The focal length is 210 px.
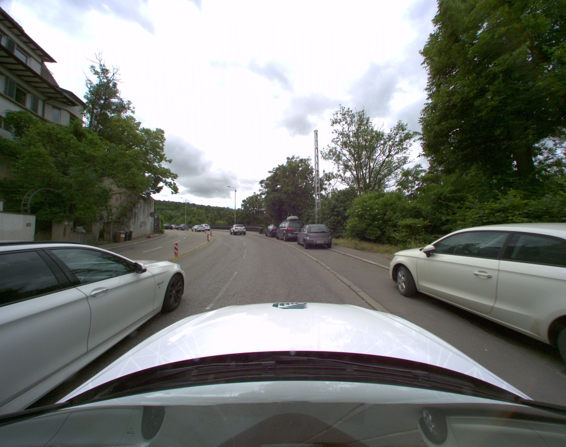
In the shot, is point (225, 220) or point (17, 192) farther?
point (225, 220)

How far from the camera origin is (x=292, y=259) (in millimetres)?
8855

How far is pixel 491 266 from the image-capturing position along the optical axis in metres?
2.63

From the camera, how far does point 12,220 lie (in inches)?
403

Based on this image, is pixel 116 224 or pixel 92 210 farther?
pixel 116 224

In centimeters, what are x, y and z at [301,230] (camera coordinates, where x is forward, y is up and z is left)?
(1424, -53, -96)

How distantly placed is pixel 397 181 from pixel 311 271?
1305 centimetres

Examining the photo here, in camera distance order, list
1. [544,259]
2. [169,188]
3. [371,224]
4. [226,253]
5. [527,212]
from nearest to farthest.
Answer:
1. [544,259]
2. [527,212]
3. [226,253]
4. [371,224]
5. [169,188]

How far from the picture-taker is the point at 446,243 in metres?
3.38

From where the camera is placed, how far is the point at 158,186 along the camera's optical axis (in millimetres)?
31046

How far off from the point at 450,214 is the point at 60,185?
67.3 feet

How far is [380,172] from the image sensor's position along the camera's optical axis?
2258 centimetres

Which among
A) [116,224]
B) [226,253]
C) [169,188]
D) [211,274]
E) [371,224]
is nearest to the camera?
[211,274]

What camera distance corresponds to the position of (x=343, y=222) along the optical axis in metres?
15.0

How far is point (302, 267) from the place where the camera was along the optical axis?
7.30 meters

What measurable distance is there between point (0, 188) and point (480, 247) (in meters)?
21.8

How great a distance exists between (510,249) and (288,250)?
10149mm

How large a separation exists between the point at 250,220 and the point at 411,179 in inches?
1562

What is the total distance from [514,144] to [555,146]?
7.66m

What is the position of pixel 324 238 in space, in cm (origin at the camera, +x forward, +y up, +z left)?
(1223, -91, -215)

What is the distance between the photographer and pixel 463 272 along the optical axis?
116 inches

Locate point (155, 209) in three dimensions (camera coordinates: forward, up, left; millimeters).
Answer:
(32954, 1955, 20491)

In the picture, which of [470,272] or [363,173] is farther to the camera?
[363,173]
